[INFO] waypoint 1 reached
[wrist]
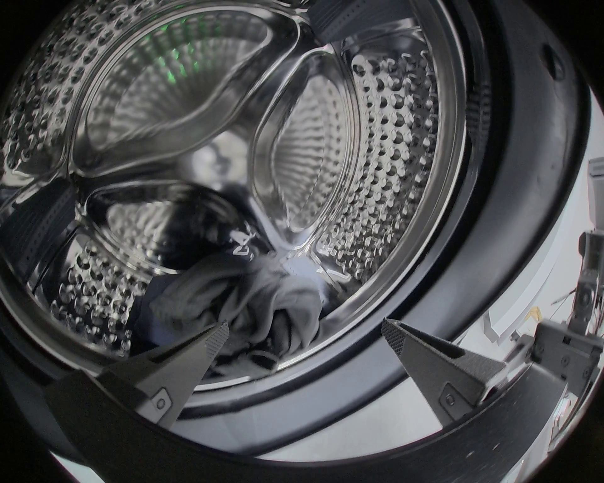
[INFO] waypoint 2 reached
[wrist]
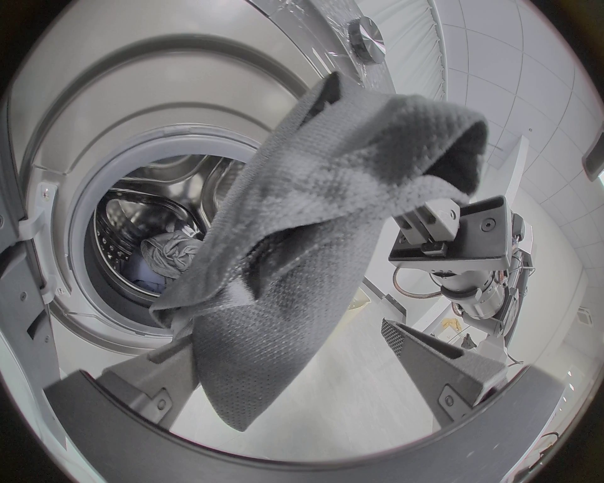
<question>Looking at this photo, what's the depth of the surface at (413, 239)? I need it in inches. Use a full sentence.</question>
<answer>The photo places the surface at (413, 239) at a depth of 4.6 inches.</answer>
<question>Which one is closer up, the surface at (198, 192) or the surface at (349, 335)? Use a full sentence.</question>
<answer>Depth-wise, of the surface at (198, 192) and the surface at (349, 335), the nearer is the surface at (198, 192).</answer>
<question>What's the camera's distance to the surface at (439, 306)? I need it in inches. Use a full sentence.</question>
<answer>Measured from the camera, the surface at (439, 306) is 51.0 inches away.</answer>
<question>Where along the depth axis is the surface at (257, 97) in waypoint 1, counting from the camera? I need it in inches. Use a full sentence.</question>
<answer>The camera's distance to the surface at (257, 97) in waypoint 1 comes out to 6.8 inches.</answer>
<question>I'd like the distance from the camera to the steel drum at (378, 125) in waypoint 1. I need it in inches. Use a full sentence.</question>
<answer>The distance from the camera to the steel drum at (378, 125) in waypoint 1 is 8.9 inches.</answer>
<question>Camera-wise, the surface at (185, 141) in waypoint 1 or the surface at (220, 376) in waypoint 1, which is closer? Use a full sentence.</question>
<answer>Between the surface at (185, 141) in waypoint 1 and the surface at (220, 376) in waypoint 1, the one closer to the camera is the surface at (220, 376) in waypoint 1.</answer>
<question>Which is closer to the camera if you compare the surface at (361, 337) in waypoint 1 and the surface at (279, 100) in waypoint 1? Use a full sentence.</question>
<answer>Of the surface at (361, 337) in waypoint 1 and the surface at (279, 100) in waypoint 1, the shallower in depth is the surface at (361, 337) in waypoint 1.</answer>
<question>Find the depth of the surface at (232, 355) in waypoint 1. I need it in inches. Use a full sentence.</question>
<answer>The surface at (232, 355) in waypoint 1 appears at a camera distance of 5.7 inches.</answer>
